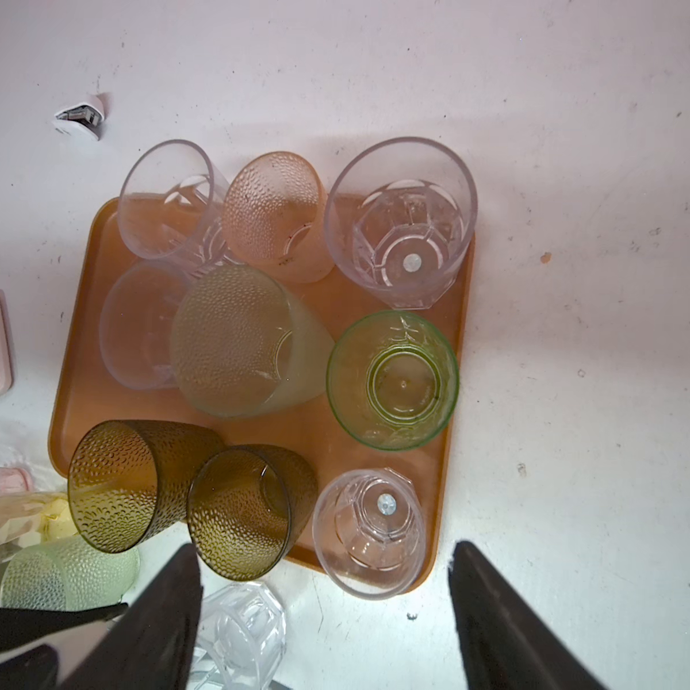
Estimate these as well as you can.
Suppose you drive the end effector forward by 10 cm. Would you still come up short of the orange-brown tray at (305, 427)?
yes

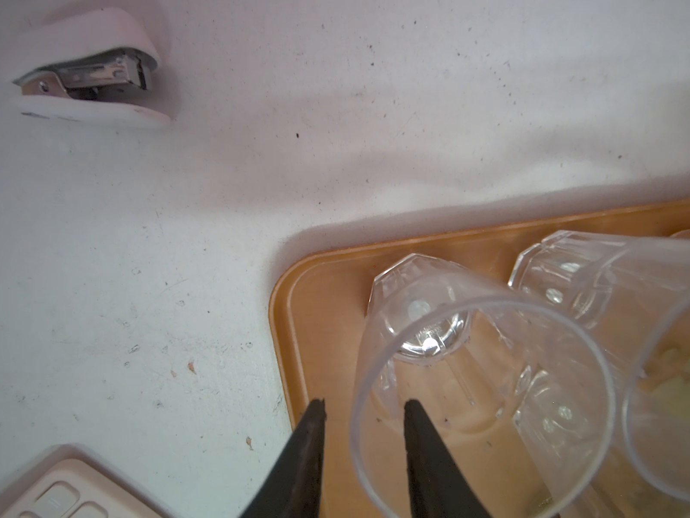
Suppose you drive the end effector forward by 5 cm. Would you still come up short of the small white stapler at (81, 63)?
yes

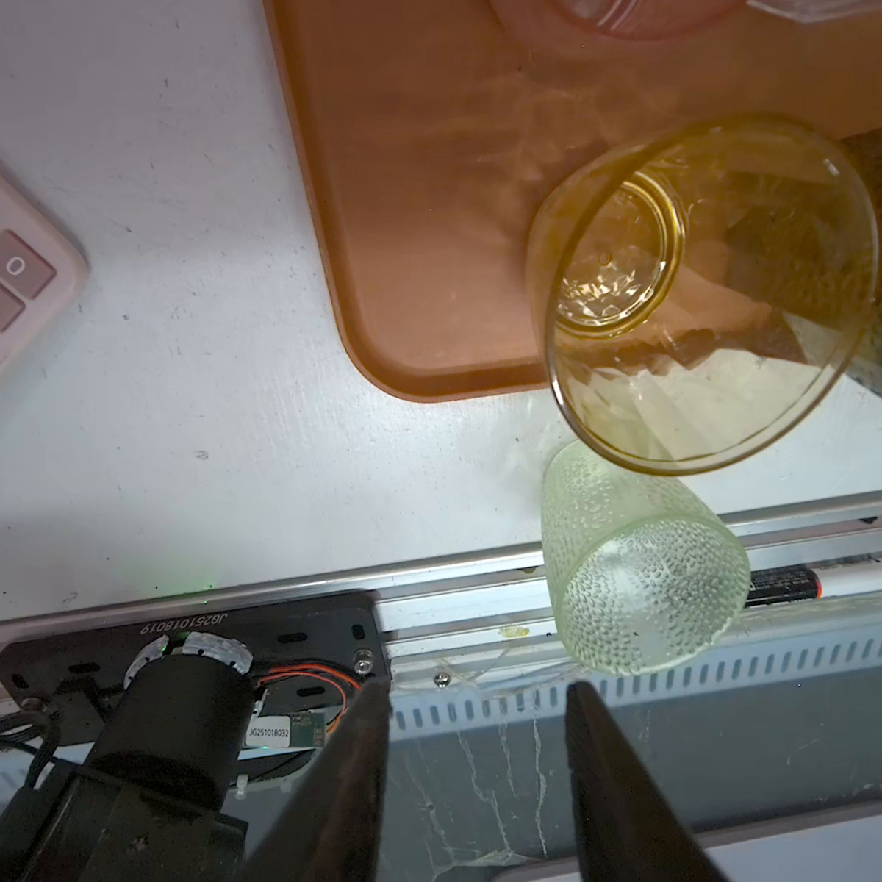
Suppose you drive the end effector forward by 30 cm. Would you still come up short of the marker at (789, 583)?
no

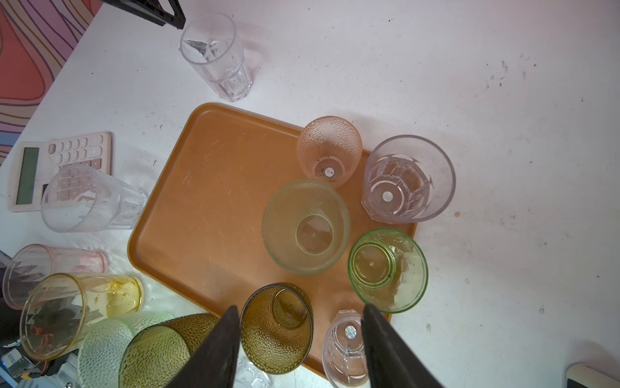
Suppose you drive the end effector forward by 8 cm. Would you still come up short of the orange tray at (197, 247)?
yes

